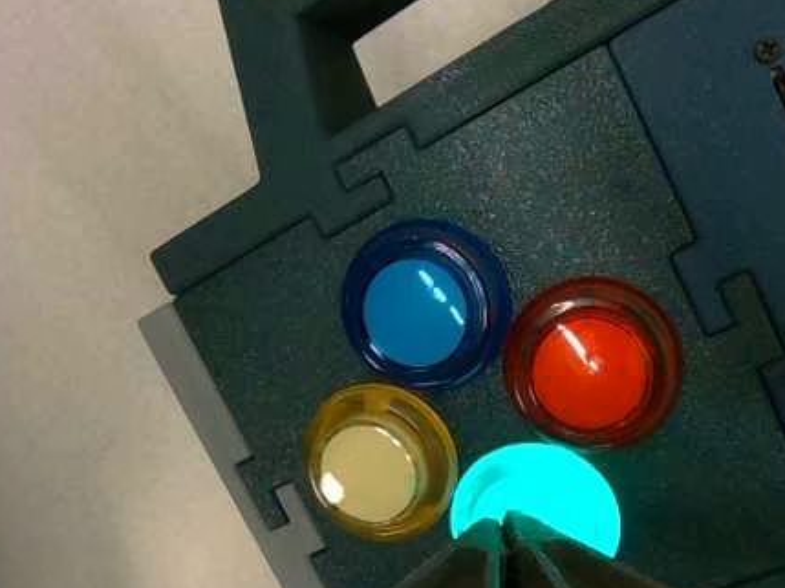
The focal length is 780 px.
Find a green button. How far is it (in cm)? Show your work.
Location: (537, 491)
Endpoints: (458, 483), (618, 505)
Apparent size = √((618 - 458)² + (505 - 483)²) = 162 px
Physical size ≈ 3.1 cm
Distance from the camera = focal length × physical size / apparent size = 780 × 3.1 / 162 = 14.9 cm
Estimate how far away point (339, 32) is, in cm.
15.5
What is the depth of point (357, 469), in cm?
15.3
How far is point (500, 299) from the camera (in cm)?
14.4
